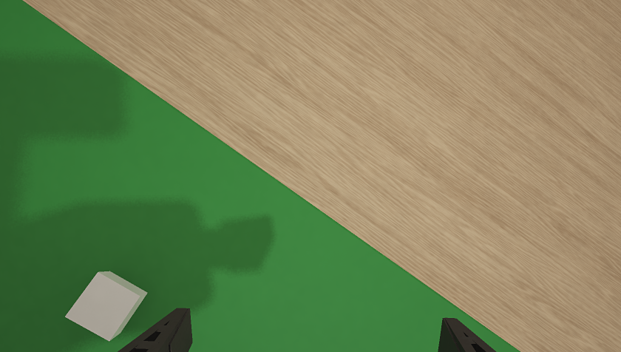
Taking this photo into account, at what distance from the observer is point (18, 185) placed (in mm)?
233

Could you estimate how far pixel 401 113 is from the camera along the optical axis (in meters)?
1.223

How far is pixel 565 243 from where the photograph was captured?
1.271 metres

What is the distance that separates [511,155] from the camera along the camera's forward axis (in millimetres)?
1295

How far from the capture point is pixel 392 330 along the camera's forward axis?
0.890 ft

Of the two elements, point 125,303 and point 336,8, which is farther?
point 336,8

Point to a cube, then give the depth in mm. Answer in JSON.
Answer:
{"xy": [106, 305], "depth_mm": 208}

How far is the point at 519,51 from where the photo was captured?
141.2 cm

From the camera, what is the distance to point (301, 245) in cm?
26.9

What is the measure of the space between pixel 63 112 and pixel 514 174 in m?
1.342

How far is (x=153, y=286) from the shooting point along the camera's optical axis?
9.43 inches

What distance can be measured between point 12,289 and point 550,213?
4.766 ft

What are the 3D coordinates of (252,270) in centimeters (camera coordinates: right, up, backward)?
(-3.9, -6.4, -25.7)

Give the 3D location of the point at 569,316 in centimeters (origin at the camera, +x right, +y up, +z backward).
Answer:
(83.2, -45.2, -121.1)

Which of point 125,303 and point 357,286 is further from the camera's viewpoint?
point 357,286

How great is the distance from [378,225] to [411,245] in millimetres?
119

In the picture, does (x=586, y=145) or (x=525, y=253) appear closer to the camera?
(x=525, y=253)

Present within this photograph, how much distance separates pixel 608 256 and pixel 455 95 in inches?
30.20
